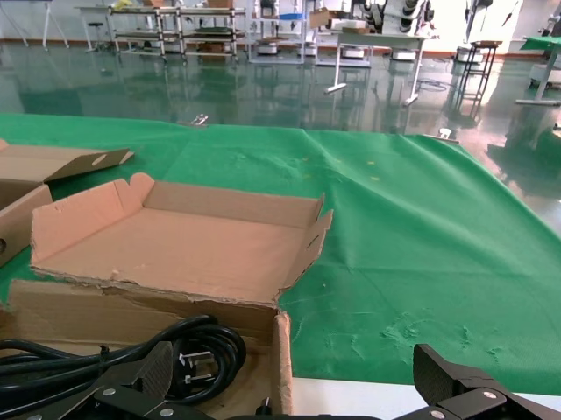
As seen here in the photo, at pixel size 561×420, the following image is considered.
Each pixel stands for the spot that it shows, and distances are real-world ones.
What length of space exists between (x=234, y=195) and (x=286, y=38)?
15.410ft

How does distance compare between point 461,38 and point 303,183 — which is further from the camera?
point 461,38

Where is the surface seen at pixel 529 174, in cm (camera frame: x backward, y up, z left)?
(-201.1, 22.0, -146.1)

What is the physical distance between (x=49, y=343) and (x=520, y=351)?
37.9cm

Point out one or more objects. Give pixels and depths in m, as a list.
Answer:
- wall (283, 367): 0.214 m
- plug (193, 351): 0.243 m

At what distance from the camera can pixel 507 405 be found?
3.83 inches

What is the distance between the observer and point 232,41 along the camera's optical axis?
14.861 ft

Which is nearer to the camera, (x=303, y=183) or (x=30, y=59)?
(x=303, y=183)

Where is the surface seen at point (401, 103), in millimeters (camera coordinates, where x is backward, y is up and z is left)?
(-3129, 990, -1095)

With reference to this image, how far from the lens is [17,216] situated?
0.363 meters

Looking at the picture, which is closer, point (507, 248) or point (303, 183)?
point (507, 248)

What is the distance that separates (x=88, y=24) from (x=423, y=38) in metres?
4.566

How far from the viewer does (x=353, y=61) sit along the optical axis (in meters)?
4.147

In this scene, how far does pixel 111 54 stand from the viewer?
490.4cm

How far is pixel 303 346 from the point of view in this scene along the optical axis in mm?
275

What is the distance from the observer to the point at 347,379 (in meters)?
0.251

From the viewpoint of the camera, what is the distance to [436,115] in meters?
2.900

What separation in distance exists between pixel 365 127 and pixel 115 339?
2.655 m
